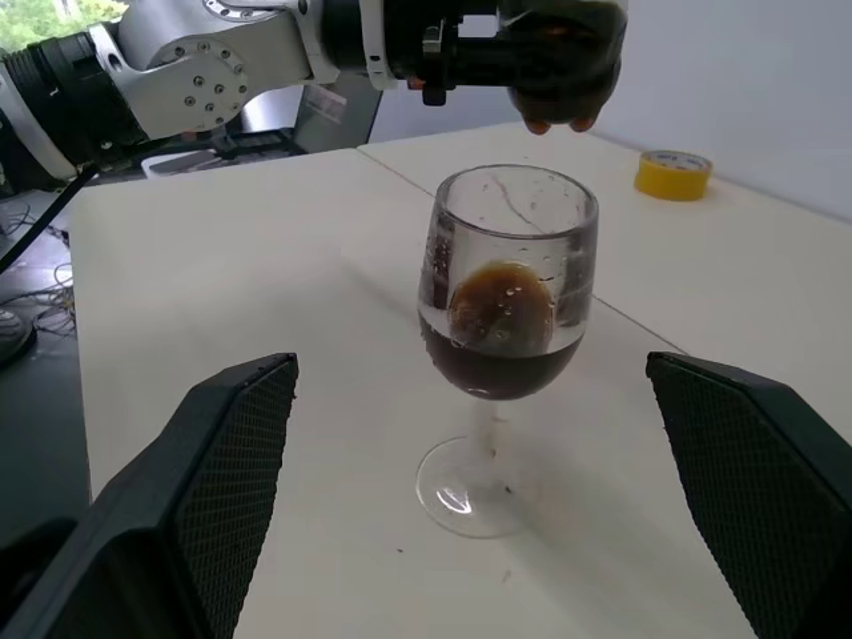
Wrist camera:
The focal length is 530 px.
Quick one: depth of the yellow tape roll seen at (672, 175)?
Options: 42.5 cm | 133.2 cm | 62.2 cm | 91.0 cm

62.2 cm

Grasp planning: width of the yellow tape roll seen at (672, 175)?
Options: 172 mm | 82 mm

82 mm

